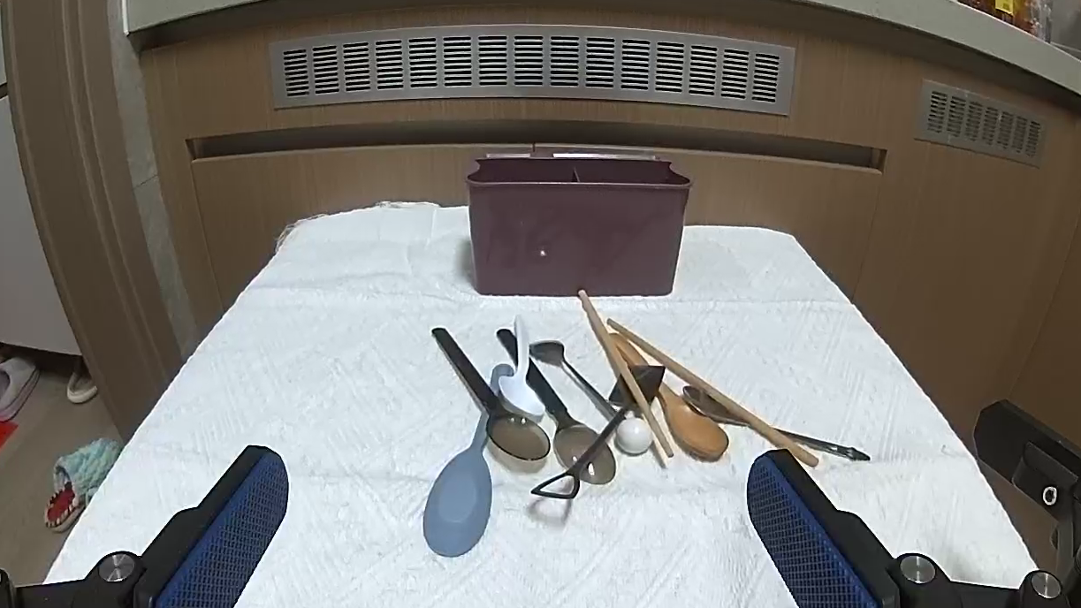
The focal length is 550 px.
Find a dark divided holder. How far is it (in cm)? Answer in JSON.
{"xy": [573, 239], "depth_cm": 45.1}
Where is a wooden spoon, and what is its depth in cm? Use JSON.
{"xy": [690, 429], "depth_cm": 32.0}
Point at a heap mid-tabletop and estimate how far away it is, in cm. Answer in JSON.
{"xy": [520, 439], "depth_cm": 31.3}
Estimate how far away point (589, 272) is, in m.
0.466
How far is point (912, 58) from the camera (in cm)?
48.8
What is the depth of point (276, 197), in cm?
62.7
